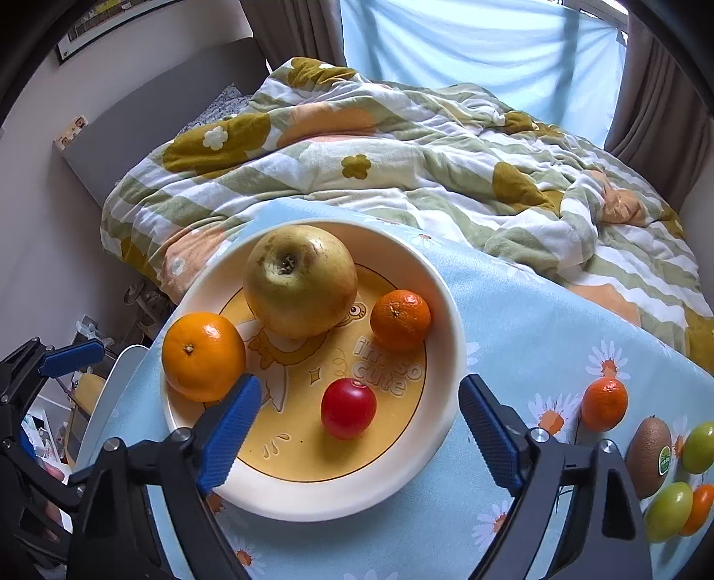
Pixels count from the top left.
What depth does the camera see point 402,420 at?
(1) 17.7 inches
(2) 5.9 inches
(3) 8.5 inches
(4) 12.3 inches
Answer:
2
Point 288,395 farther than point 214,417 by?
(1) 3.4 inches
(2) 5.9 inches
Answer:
1
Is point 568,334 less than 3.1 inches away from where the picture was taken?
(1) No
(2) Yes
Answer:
1
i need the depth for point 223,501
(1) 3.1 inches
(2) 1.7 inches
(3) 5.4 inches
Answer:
3
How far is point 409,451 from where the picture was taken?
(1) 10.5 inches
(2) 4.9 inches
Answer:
2
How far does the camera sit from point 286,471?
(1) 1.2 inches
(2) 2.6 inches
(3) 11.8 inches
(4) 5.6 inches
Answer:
4
